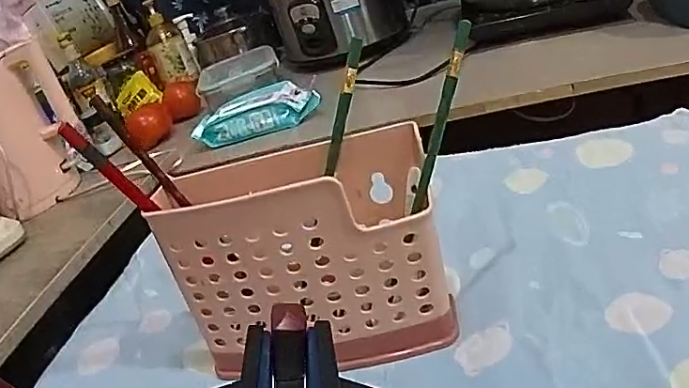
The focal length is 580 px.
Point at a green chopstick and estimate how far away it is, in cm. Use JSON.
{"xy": [462, 33], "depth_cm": 35.6}
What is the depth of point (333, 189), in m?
0.344
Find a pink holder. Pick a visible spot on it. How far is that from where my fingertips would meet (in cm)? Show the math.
Where the fingertips would meet: at (295, 361), depth ≈ 12.9 cm
Pink holder: at (268, 227), depth ≈ 36.1 cm
Ahead = object depth - fingertip depth = 36.1 - 12.9 = 23.2 cm
Right of the fingertips ≈ -1.5 cm
Down from the fingertips ≈ -2.0 cm
Distance = √(ahead² + right² + down²) = √(23.2² + (-1.5)² + (-2.0)²) = 23.3 cm
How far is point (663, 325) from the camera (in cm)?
31.8
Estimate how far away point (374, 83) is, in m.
0.862
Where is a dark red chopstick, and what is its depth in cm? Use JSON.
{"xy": [76, 139], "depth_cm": 35.5}
